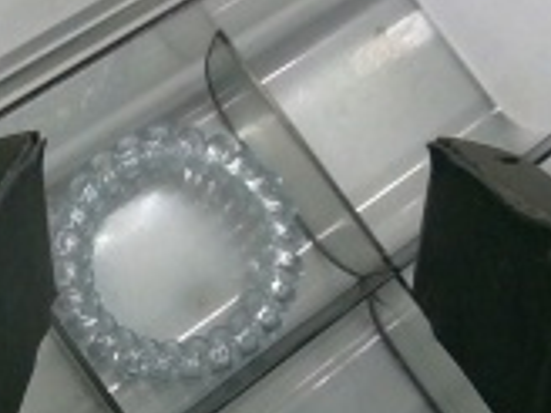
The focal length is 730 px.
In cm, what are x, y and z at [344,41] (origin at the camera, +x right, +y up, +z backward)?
(1.6, 3.9, -18.1)

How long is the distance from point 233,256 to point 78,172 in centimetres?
3.8

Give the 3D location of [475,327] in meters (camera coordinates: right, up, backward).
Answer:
(0.027, -0.017, -0.103)

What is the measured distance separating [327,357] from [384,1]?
8.8 cm

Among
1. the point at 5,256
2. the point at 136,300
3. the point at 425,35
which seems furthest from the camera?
the point at 425,35

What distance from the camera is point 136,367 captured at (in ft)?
0.49

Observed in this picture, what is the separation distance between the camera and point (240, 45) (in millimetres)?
172

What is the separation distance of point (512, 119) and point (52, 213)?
0.11 m

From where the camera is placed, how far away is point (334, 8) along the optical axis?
0.599 feet

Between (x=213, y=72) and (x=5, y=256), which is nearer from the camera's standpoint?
(x=5, y=256)

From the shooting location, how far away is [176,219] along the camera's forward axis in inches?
6.27

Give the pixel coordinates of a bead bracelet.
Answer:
(173, 260)

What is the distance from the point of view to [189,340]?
6.01 inches

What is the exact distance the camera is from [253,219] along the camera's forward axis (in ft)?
0.54

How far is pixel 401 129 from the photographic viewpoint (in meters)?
0.18

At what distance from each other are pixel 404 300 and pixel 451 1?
2.98 inches

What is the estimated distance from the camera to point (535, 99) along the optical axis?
187 millimetres

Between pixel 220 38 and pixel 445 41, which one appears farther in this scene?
pixel 445 41
